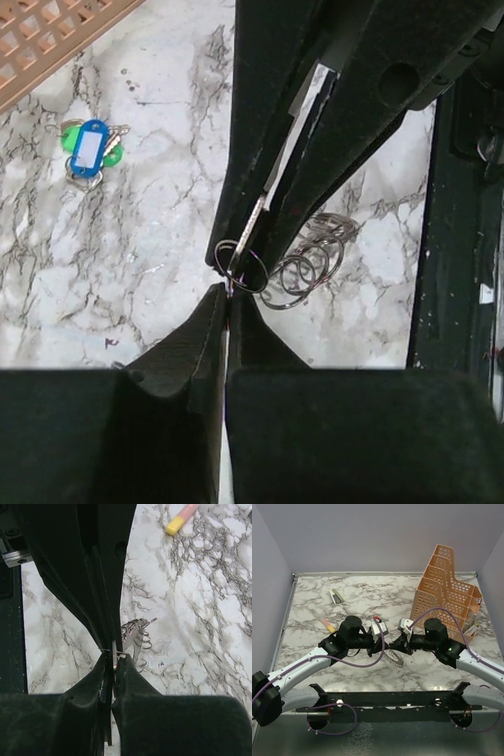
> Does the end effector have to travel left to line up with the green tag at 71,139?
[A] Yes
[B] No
A
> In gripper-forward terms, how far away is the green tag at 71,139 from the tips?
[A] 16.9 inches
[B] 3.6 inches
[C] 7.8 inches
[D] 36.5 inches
C
